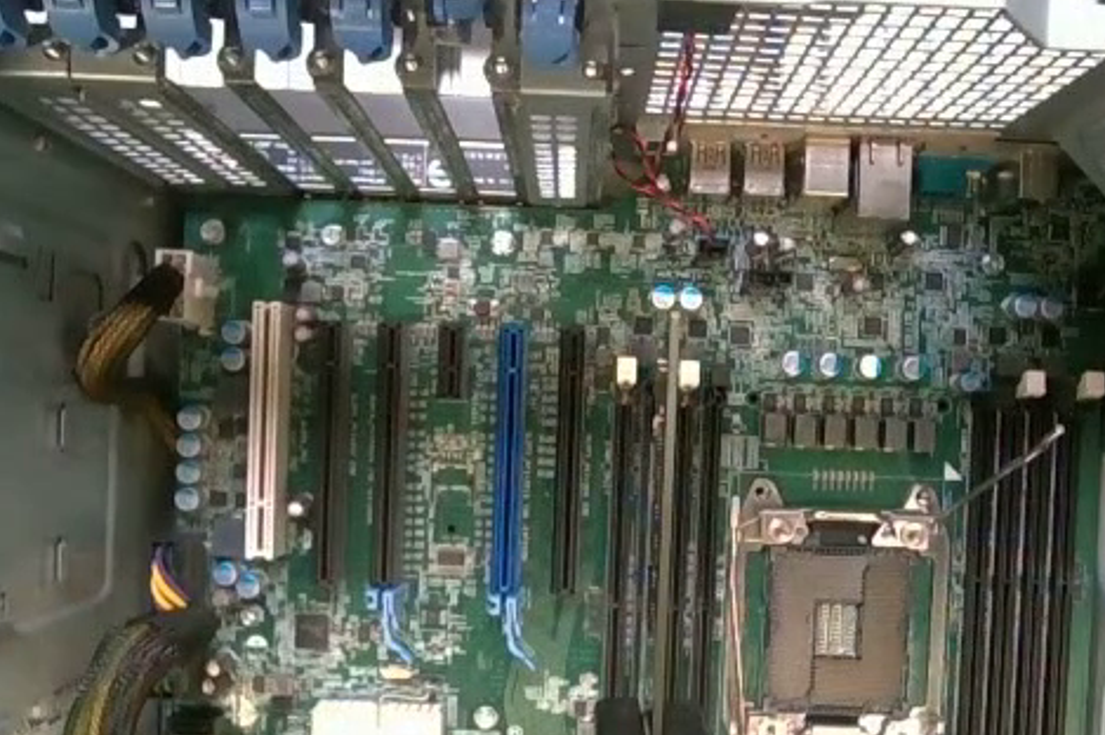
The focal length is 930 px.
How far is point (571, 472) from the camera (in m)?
0.315
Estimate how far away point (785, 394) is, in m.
0.323
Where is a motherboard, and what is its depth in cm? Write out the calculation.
Pixel: (514, 462)
Opposite edges: (177, 526), (1093, 502)
Size in pixels = √((1093 − 177)² + (526 − 502)²) = 916 px
Actual size ≈ 32.0 cm
Distance from the camera = focal length × actual size ÷ size in pixels = 930 × 32.0 ÷ 916 = 32.5 cm
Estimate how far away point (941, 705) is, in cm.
32.4
